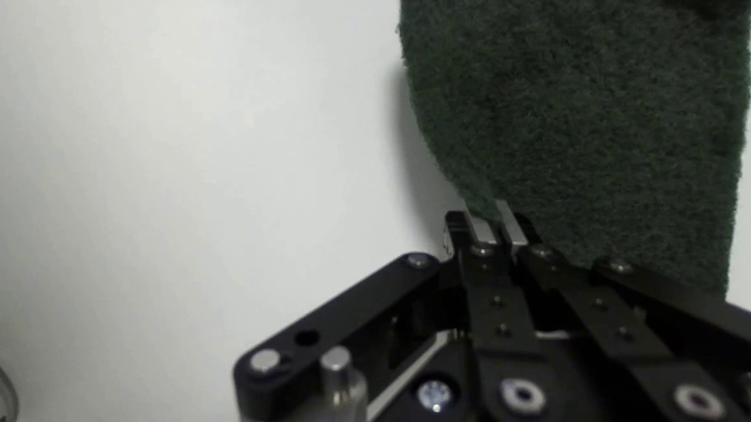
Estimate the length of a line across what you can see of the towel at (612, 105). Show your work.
Real size ≈ 11.8 cm
Endpoints: (407, 76), (745, 125)
Apparent size = √((745 − 407)² + (125 − 76)²) = 342 px
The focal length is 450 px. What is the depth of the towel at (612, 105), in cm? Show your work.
Distance = focal length × real size / apparent size = 450 × 11.8 / 342 = 15.5 cm
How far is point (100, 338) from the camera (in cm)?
23.8
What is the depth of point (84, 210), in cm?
21.2
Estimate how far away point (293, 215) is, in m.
0.199
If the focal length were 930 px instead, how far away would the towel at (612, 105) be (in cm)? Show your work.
Distance = focal length × real size / apparent size = 930 × 11.8 / 342 = 32.1 cm
